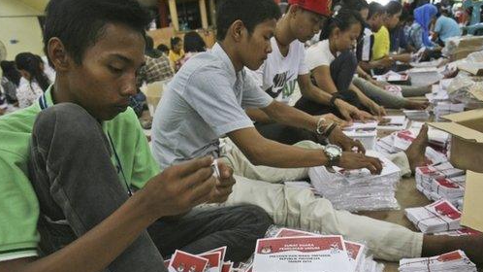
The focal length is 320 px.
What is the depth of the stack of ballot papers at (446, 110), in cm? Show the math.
Edge pixels: (433, 117), (464, 104)
Physical size ≈ 24.2 cm
Size in the image = sqrt((464 - 433)^2 + (117 - 104)^2) = 34 px
Depth = focal length * physical size / size in the image = 320 * 24.2 / 34 = 227.8 cm
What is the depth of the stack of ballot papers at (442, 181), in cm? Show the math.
Edge pixels: (414, 180), (465, 180)
Physical size ≈ 24.9 cm
Size in the image = 465 - 414 = 51 px
Depth = focal length * physical size / size in the image = 320 * 24.9 / 51 = 156.2 cm
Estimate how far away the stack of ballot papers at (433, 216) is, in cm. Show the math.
Edge pixels: (409, 221), (460, 212)
Physical size ≈ 22.4 cm
Size in the image = sqrt((460 - 409)^2 + (221 - 212)^2) = 52 px
Depth = focal length * physical size / size in the image = 320 * 22.4 / 52 = 137.8 cm
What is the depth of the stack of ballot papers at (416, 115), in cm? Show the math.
Edge pixels: (404, 114), (430, 115)
Physical size ≈ 22.2 cm
Size in the image = sqrt((430 - 404)^2 + (115 - 114)^2) = 26 px
Depth = focal length * physical size / size in the image = 320 * 22.2 / 26 = 273.2 cm
